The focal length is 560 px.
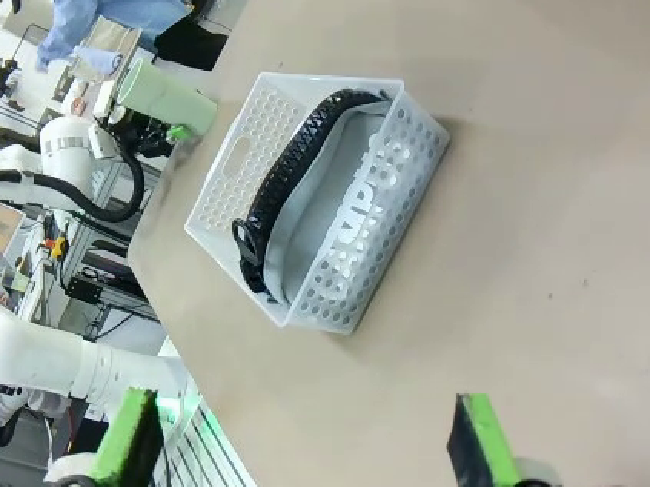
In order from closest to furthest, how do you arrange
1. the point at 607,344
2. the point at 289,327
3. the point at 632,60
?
1. the point at 607,344
2. the point at 632,60
3. the point at 289,327

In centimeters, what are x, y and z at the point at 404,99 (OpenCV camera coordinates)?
(6.3, -11.0, 41.6)

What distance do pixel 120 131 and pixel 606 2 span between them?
837 millimetres

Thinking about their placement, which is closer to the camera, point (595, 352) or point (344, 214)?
point (595, 352)

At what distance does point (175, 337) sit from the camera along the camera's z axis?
74.1 cm

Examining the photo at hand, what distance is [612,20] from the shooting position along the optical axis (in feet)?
1.186

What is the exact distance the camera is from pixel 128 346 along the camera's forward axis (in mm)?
2165

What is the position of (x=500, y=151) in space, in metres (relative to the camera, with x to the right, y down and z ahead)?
(0.136, -0.070, 0.414)

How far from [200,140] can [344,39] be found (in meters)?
0.378

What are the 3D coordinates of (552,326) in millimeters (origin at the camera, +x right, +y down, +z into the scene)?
(144, 52, 329)

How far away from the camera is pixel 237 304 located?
640 millimetres

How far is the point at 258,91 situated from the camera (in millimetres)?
645

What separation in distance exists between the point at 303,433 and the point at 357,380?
0.250ft

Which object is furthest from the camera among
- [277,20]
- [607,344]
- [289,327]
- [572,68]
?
[277,20]

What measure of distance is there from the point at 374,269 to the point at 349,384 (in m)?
0.098

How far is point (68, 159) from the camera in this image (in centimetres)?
98.8

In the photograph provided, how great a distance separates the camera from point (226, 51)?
1021 millimetres

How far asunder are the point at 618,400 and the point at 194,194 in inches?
28.53

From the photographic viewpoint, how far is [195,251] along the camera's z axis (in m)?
0.792

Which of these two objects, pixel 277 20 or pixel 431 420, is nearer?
pixel 431 420

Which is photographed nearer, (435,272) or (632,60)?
(632,60)

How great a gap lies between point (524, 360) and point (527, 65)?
23.5 centimetres

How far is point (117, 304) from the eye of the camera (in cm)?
218.5
